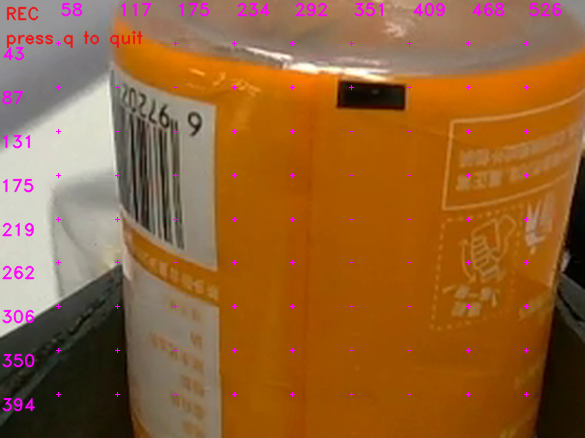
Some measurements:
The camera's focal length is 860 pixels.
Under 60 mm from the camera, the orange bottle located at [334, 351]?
No
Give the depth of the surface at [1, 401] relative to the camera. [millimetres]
93
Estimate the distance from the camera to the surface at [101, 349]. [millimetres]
121
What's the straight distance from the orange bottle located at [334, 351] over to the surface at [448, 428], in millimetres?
20
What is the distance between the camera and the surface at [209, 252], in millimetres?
101
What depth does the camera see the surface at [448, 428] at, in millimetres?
109
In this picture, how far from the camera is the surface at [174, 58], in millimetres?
94
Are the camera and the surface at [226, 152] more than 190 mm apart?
No
